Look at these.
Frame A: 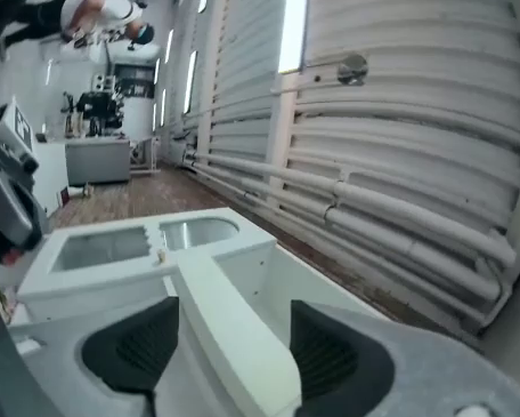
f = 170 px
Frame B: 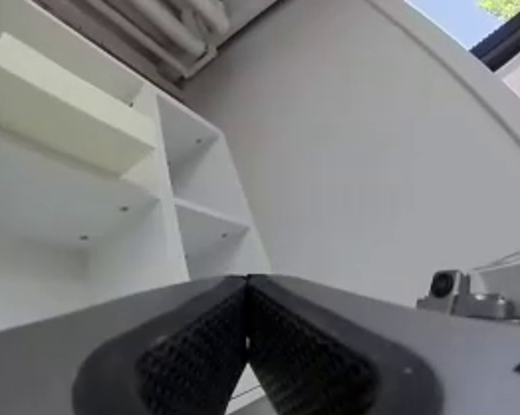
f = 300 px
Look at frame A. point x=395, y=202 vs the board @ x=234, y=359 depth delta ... 0.64 metres
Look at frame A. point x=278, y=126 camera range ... 1.62 metres
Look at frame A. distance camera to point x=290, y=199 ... 1.31 metres
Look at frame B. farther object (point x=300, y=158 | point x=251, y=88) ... Point x=251, y=88
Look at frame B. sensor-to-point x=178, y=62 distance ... 1.32 metres
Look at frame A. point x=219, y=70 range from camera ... 2.80 metres
